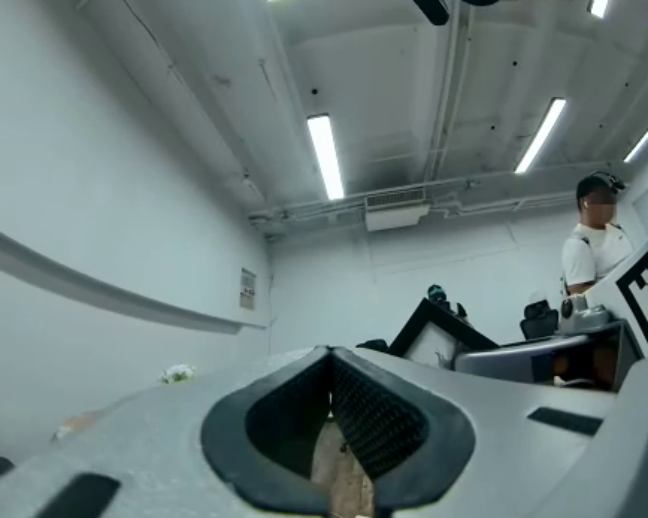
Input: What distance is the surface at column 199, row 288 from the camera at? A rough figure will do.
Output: 2.13 meters.
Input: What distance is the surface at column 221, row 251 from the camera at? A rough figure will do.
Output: 2.61 meters.
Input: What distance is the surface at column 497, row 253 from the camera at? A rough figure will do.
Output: 3.31 meters.
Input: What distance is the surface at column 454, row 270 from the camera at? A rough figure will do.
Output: 3.39 meters.
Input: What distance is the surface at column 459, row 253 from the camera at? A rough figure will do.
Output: 3.46 meters.
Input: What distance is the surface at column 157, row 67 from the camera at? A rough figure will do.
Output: 1.22 meters.
